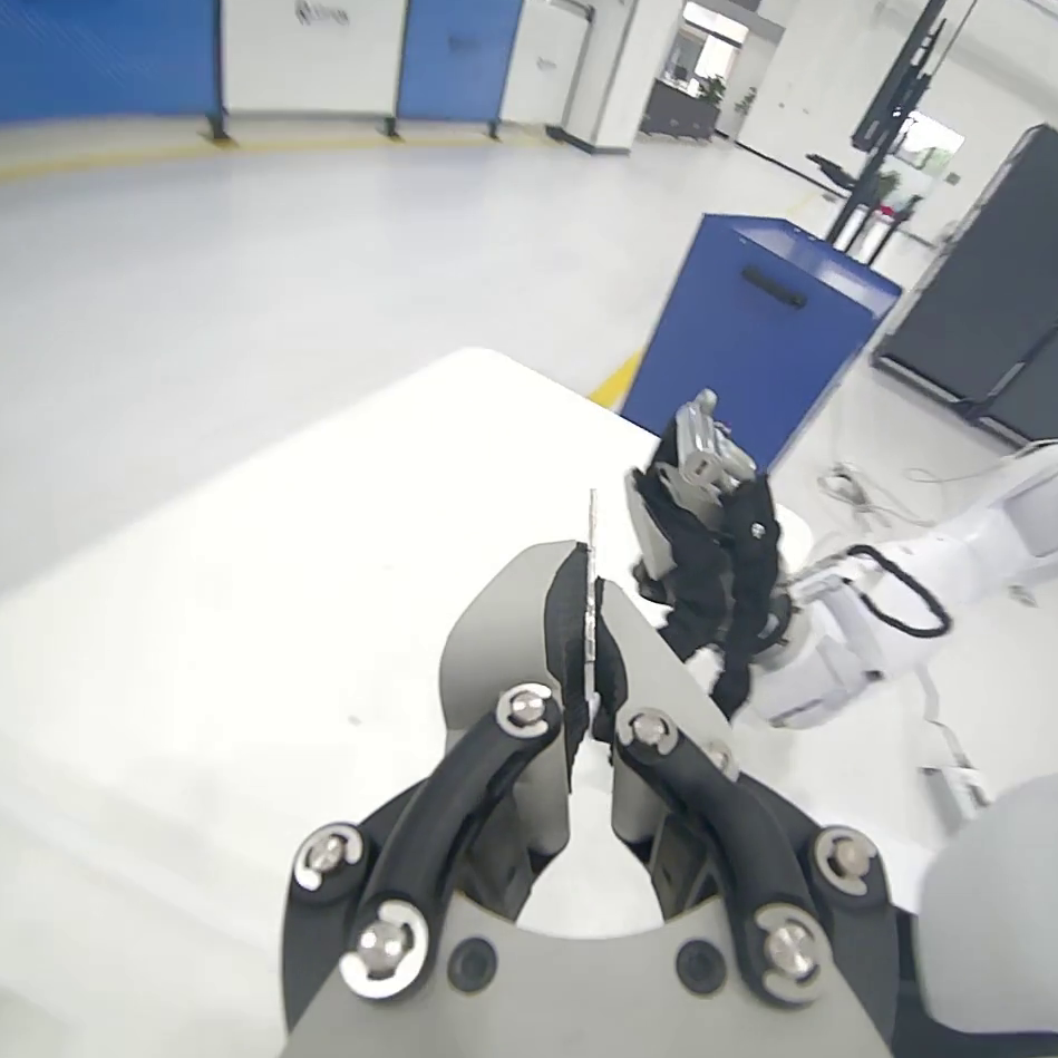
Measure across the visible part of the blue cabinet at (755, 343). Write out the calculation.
Physical size ~ 41.3 cm
Opposite edges: (666, 303), (840, 381)
Apparent size = sqrt((840 - 666)**2 + (381 - 303)**2) = 191 px
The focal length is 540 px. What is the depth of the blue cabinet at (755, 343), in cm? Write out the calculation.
Distance = focal length * physical size / apparent size = 540 * 41.3 / 191 = 116.8 cm
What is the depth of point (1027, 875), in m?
0.352
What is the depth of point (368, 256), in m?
2.237
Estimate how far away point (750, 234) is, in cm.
108.0
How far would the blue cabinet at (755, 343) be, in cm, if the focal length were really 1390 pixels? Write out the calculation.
Distance = focal length * physical size / apparent size = 1390 * 41.3 / 191 = 300.6 cm
